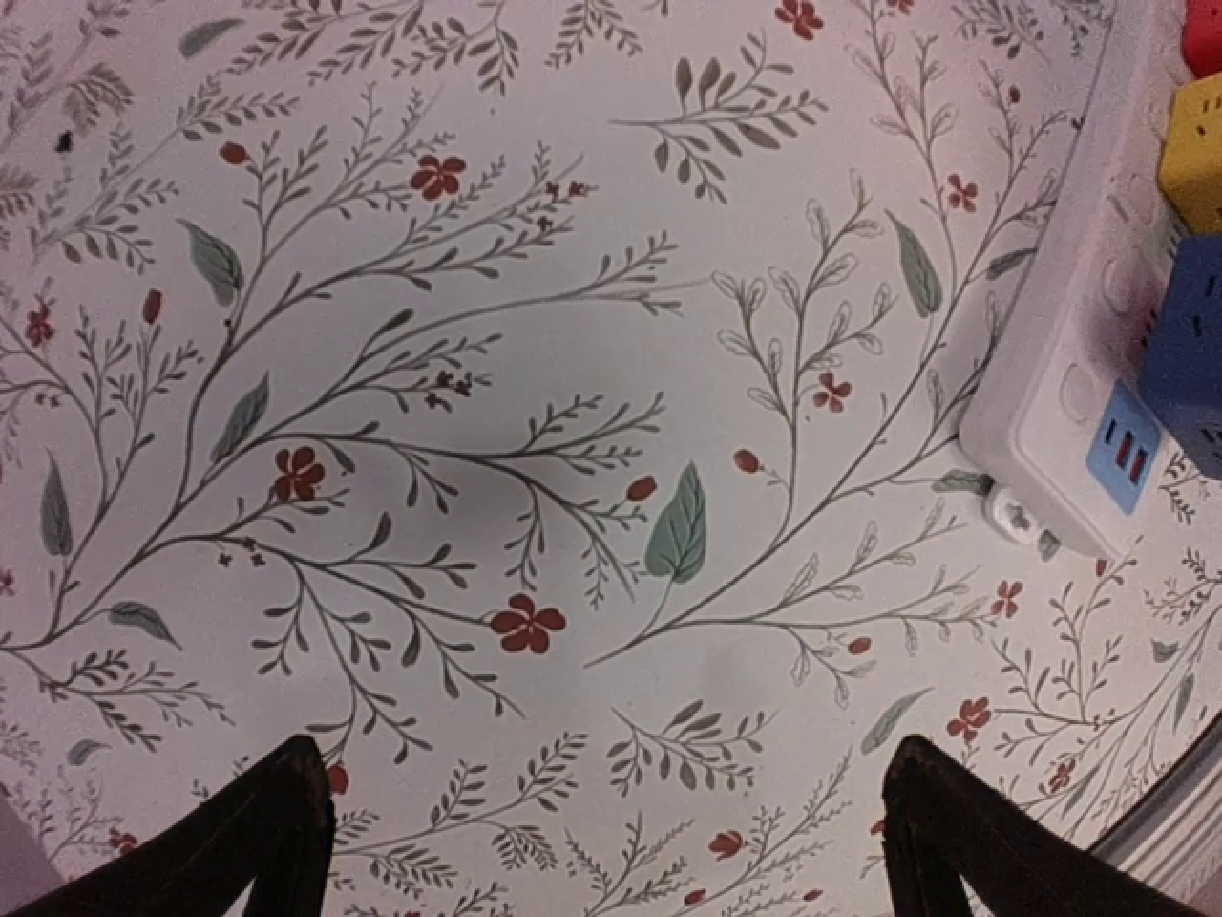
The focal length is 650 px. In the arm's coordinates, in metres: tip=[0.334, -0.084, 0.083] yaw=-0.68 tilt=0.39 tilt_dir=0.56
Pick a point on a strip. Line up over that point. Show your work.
Strip: at (1068, 384)
Spot straight below the gripper: (567, 619)
Gap right in the image: about 0.146 m
Gap up in the image: about 0.068 m
Image right, in the arm's axes = (cos(yaw), sin(yaw)) = (cos(-0.68), sin(-0.68)) = (0.778, -0.629)
Image up, in the arm's axes = (-sin(yaw), cos(yaw)) = (0.629, 0.778)
Move = gap right * image right + gap up * image up = 0.146 * (0.778, -0.629) + 0.068 * (0.629, 0.778) = (0.156, -0.039) m
New position = tip + move = (0.334, -0.084) + (0.156, -0.039) = (0.490, -0.123) m
Length of the move = sqrt(0.156^2 + (-0.039)^2) = 0.161 m
Already lined up (within 0.02 m)? 0.161 >= 0.02, so no
